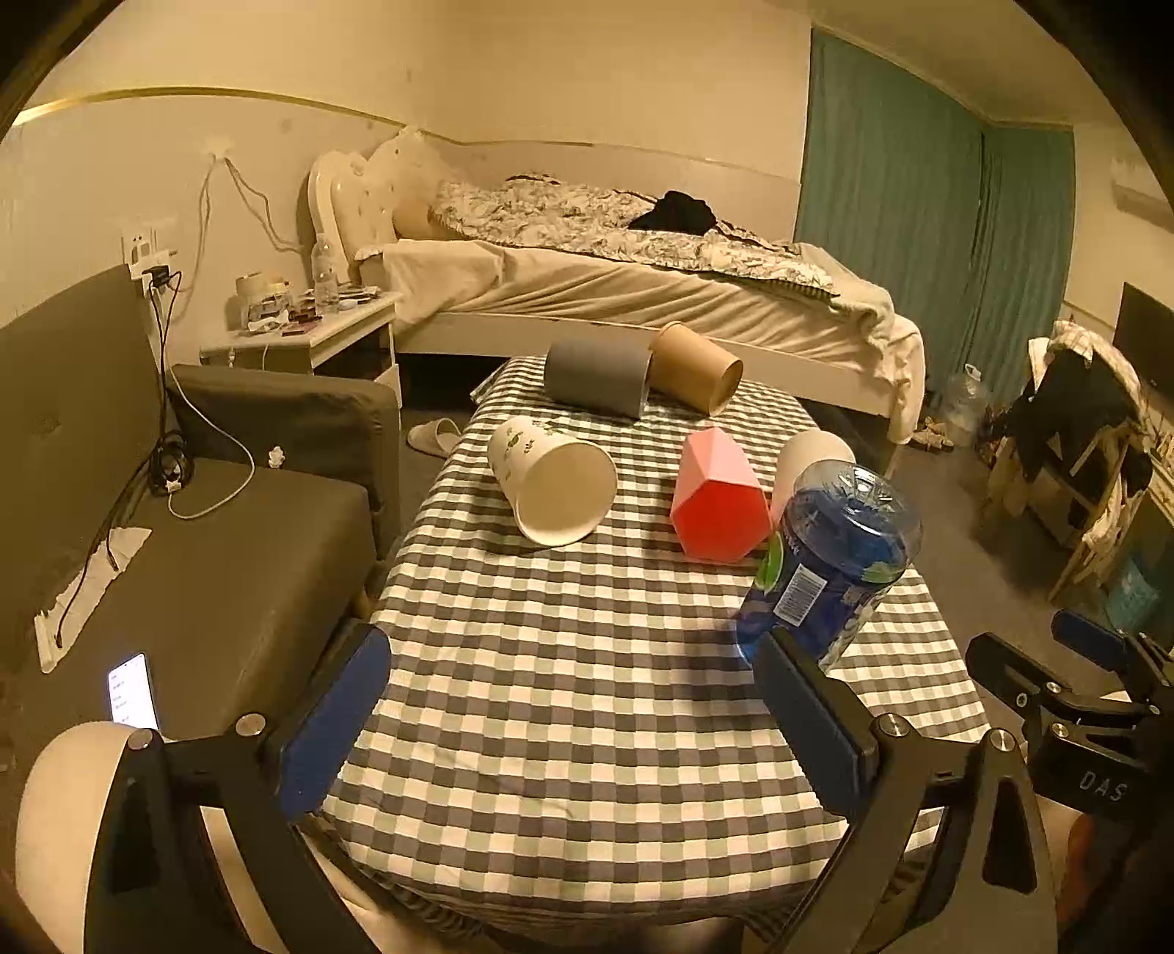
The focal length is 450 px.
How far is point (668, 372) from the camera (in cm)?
46.5
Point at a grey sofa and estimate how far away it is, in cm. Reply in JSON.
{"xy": [184, 573], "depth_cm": 46.3}
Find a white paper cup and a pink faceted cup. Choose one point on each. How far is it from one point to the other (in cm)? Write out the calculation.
White paper cup: at (555, 481), depth ≈ 27.8 cm
Pink faceted cup: at (716, 496), depth ≈ 26.9 cm
Offset in the image plane ≈ 10.0 cm
Depth offset = 27.8 − 26.9 = 0.9 cm
Total distance = √(offset in the image plane² + depth offset²) = √(10.0² + 0.9²) = 10.0 cm
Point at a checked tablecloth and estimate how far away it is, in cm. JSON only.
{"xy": [588, 661], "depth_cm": 22.5}
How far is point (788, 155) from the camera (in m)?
1.906
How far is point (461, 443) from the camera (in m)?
0.388
